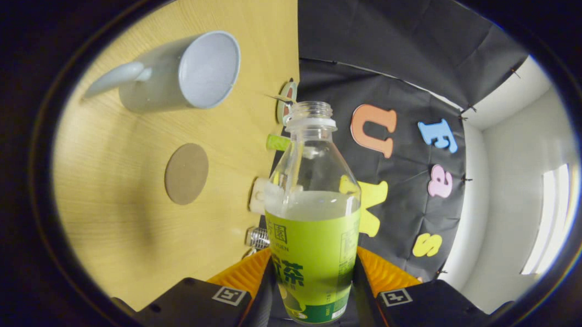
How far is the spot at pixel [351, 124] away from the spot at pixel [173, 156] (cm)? They're about 85.5 cm apart.
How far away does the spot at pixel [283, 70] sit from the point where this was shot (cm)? Its depth is about 66.2 cm.
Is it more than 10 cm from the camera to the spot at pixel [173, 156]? Yep.
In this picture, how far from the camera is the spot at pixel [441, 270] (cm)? Roughly 69.4 cm.
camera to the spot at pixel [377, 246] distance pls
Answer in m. I'd say 0.767 m.
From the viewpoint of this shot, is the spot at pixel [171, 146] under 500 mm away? Yep.
